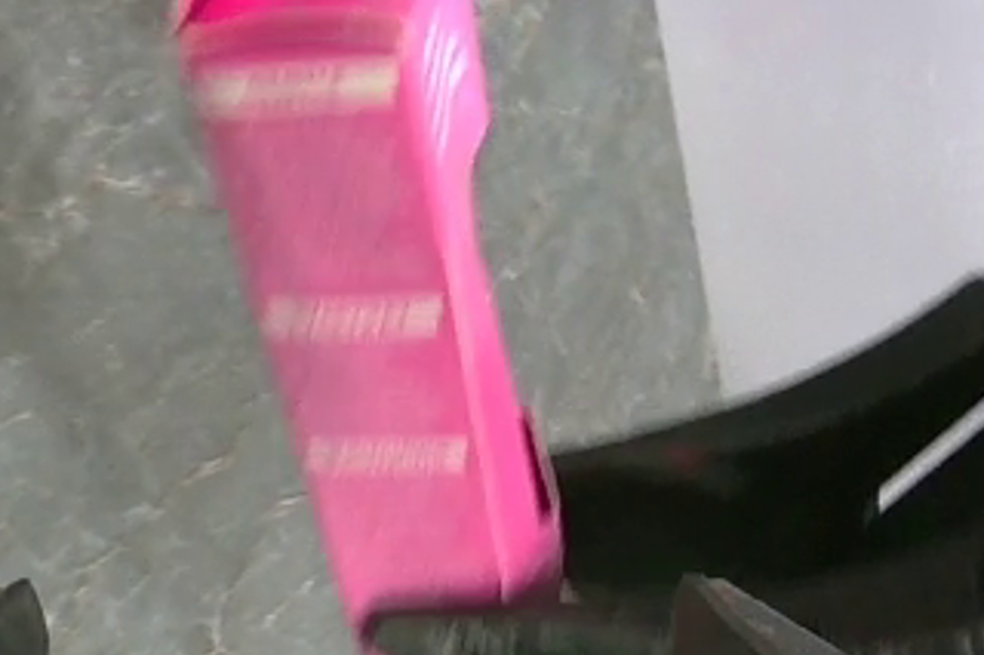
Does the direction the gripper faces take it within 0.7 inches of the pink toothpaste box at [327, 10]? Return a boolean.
False

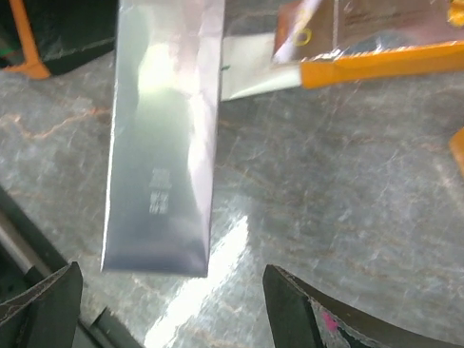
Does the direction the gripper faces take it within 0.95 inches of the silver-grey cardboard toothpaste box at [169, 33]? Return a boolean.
False

